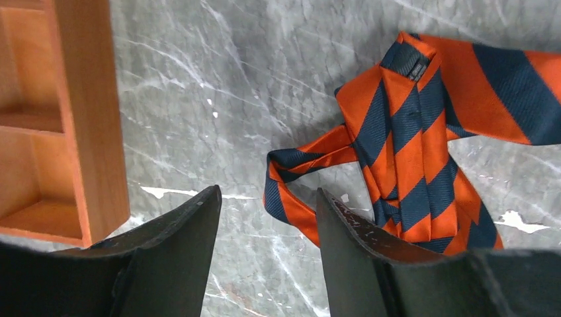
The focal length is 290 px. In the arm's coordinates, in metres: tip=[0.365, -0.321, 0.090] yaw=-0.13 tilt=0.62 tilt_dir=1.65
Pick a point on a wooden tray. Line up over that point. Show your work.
Wooden tray: pixel (63, 178)
Where the gripper would land: (284, 161)
Gap right in the image: about -0.204 m
Gap up in the image: about -0.030 m
Image right, in the arm's axes = (cos(yaw), sin(yaw)) = (cos(-0.13), sin(-0.13)) = (0.992, -0.130)
Image up, in the arm's axes = (-sin(yaw), cos(yaw)) = (0.130, 0.992)
Move = gap right * image right + gap up * image up = -0.204 * (0.992, -0.130) + (-0.030) * (0.130, 0.992) = (-0.206, -0.003) m
Goal = tip + move = (0.365, -0.321) + (-0.206, -0.003) = (0.159, -0.324) m
Distance to move = sqrt((-0.206)^2 + (-0.003)^2) = 0.206 m
Lined up before the move (within 0.02 m)? 0.206 >= 0.02, so no
